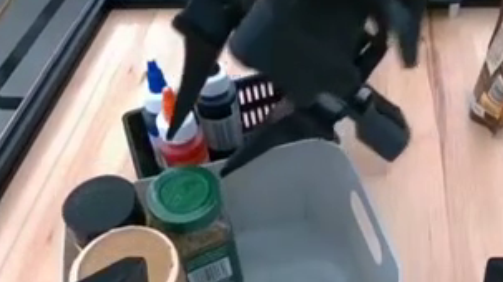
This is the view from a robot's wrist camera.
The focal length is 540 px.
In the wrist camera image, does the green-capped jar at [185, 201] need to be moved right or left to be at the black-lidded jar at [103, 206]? Left
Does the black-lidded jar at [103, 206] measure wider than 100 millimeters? No
